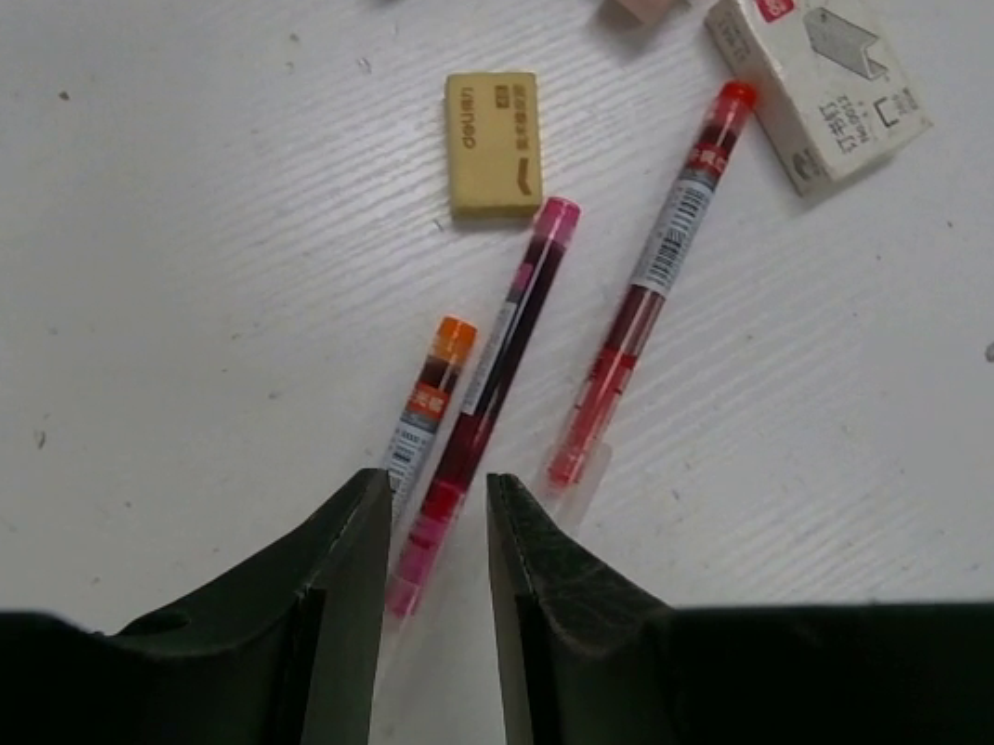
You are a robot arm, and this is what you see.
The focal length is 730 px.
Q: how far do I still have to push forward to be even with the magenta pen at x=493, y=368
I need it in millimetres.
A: 39 mm
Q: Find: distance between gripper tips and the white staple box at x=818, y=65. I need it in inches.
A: 5.4 in
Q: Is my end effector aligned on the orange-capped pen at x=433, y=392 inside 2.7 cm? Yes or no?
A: Yes
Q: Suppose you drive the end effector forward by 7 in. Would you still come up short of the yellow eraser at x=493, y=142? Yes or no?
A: No
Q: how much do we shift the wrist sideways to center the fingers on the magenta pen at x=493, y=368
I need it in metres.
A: Right 0.013 m
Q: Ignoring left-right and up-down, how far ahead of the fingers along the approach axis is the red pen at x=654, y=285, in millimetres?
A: 55 mm
